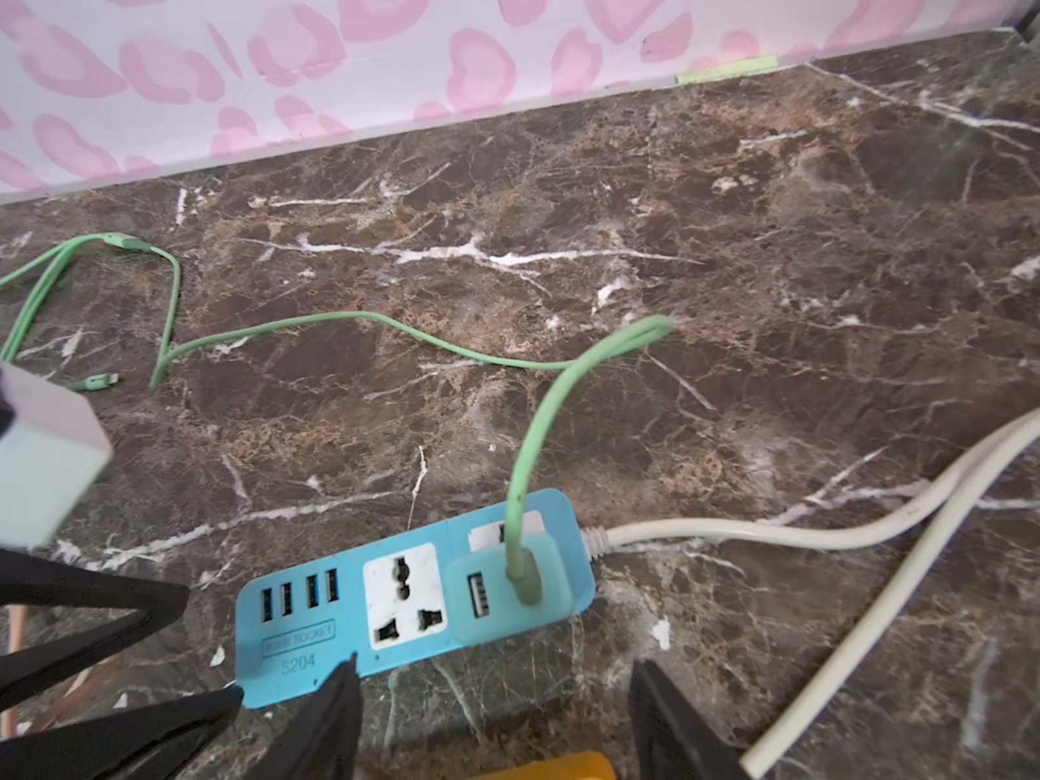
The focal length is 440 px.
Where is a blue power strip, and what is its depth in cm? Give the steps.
Position in the image: (308, 610)
Endpoints: (236, 651), (583, 545)
Span in pixels = √((583 − 236)² + (651 − 545)²) = 363 px
Actual span ≈ 15.8 cm
Depth = focal length × actual span / span in pixels = 440 × 15.8 / 363 = 19.2 cm
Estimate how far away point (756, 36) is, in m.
0.34
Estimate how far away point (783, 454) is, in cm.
21.7
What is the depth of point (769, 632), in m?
0.19
